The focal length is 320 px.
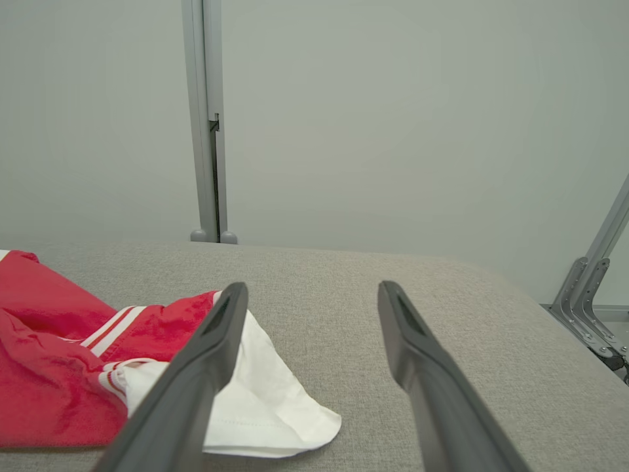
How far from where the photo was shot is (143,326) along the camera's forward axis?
221 mm

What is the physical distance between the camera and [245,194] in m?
0.760

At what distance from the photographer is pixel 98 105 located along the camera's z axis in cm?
66.1

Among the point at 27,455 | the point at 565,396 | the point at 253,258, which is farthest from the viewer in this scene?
the point at 253,258

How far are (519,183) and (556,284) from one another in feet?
1.161

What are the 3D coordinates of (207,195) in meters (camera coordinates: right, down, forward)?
(-0.251, -0.094, 0.755)

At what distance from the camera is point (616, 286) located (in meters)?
0.917

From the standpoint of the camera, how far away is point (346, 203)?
782 mm

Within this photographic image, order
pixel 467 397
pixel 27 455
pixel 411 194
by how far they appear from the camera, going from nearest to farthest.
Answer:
1. pixel 467 397
2. pixel 27 455
3. pixel 411 194

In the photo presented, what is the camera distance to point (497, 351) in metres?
0.297

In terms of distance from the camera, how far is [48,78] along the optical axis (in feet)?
2.083

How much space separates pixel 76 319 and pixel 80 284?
0.298ft

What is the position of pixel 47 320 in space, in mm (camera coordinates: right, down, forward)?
(-206, 65, 233)

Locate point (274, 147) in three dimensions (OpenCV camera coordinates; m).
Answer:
(-0.088, -0.193, 0.721)

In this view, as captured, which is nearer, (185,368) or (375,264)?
(185,368)

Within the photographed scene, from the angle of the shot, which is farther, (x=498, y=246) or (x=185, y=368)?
(x=498, y=246)

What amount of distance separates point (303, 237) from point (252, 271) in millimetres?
435

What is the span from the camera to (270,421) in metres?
0.172

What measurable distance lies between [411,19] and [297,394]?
706 millimetres

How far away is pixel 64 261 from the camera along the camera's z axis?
1.170ft

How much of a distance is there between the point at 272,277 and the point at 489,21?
66.7 cm

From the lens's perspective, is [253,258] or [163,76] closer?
[253,258]

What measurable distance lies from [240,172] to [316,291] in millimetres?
471
